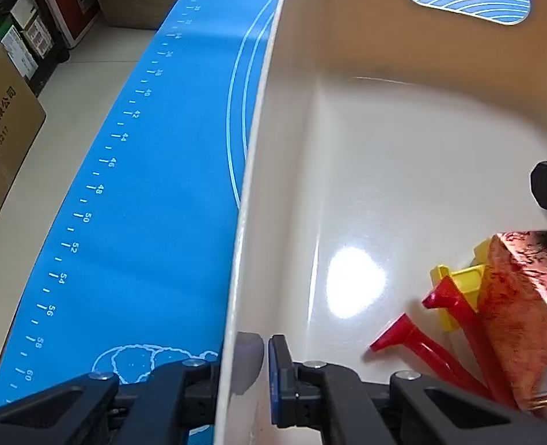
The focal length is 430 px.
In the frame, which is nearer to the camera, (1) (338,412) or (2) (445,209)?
(1) (338,412)

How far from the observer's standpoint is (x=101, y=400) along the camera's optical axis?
75mm

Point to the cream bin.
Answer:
[256,188]

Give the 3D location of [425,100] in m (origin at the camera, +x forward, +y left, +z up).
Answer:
(0.271, -0.103, 0.083)

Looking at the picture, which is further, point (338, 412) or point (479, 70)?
point (479, 70)

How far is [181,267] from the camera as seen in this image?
22.1 cm

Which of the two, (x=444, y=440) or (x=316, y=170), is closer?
(x=444, y=440)

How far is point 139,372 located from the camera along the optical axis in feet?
0.648

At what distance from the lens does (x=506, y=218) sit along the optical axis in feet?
0.757

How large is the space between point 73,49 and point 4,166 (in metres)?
0.412

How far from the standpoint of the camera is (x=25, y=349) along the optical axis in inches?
7.94

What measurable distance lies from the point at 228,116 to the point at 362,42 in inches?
3.94

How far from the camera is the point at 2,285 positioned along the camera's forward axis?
0.694 m

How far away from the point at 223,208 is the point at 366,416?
0.173 meters

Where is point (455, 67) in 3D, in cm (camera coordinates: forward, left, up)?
(26.1, -12.4, 10.6)

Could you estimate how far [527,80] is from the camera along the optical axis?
25.0 centimetres

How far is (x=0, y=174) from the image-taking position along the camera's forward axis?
0.746 metres

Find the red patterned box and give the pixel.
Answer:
[527, 315]

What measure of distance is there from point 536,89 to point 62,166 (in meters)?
0.832
